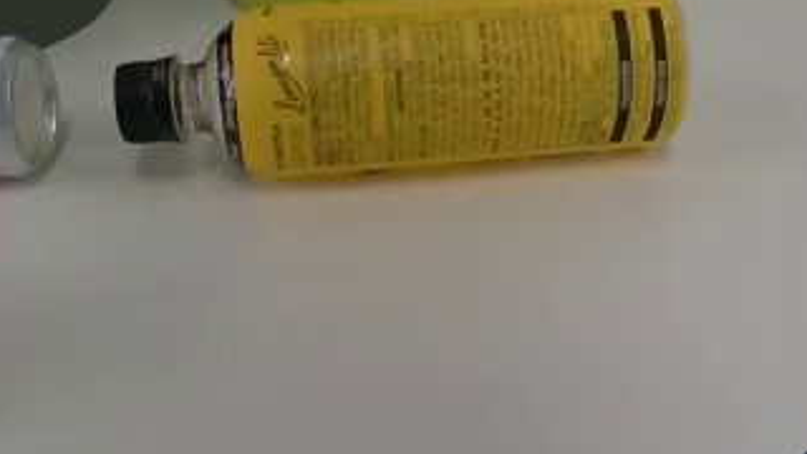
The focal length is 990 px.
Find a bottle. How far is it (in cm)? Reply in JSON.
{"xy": [336, 87], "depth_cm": 33.9}
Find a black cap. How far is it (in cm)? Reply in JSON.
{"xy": [142, 97], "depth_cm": 35.0}
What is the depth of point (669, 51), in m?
0.352
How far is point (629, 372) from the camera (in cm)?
28.6
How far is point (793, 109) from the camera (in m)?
0.419
